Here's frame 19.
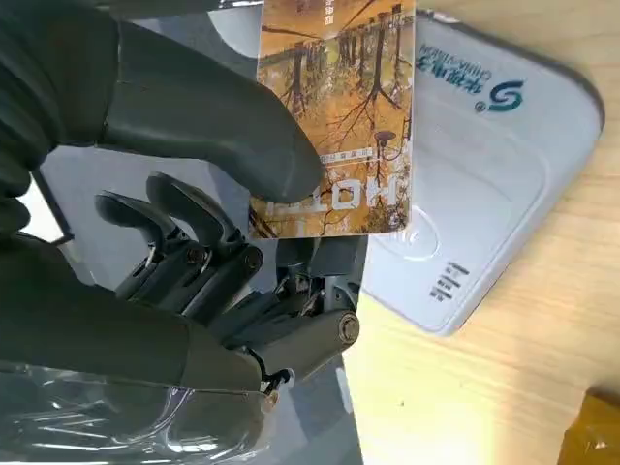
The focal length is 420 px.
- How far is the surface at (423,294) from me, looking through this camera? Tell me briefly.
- 0.187 metres or so.
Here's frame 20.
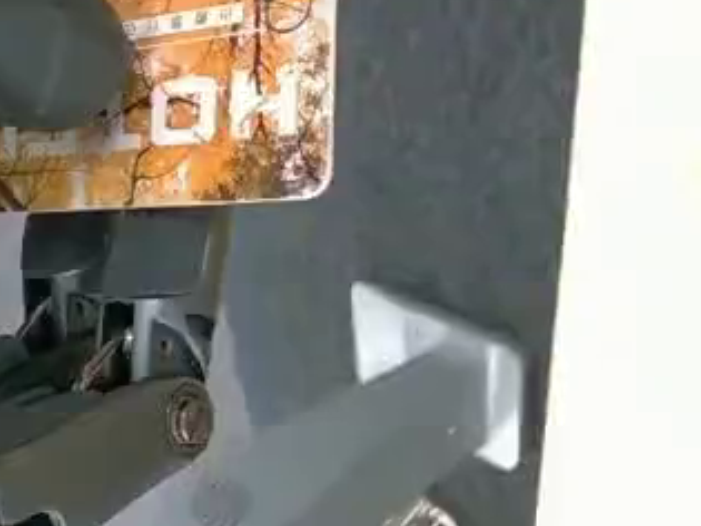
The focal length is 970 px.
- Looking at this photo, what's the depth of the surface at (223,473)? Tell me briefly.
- 1.467 metres or so.
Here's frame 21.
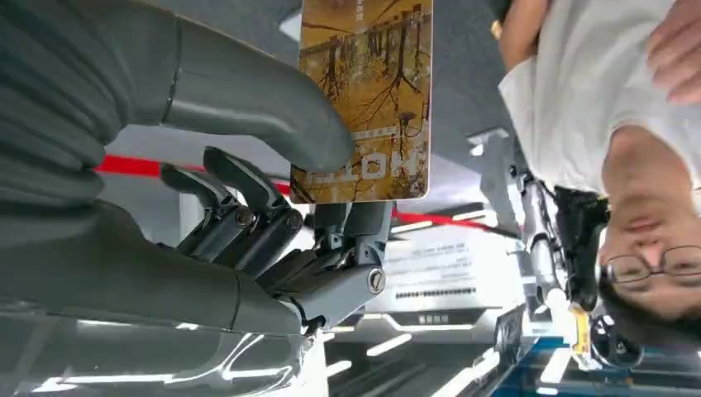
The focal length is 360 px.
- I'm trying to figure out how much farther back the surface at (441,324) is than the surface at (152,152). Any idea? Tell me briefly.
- Around 4.598 metres deeper.
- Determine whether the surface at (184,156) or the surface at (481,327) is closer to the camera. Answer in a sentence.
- The surface at (184,156) is closest.
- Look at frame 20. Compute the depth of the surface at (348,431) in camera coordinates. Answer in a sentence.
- I'd estimate 1.516 metres.
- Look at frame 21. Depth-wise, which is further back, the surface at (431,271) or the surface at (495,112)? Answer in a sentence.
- I'd go with the surface at (431,271).
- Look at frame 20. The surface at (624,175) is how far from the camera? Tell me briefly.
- Estimated at 0.404 metres.
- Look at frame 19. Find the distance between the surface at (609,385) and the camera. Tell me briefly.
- Estimated at 0.184 metres.
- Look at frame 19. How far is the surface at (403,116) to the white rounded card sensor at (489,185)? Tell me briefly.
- Around 0.049 metres.
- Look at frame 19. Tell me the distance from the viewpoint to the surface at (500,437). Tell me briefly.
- 0.243 metres, roughly.
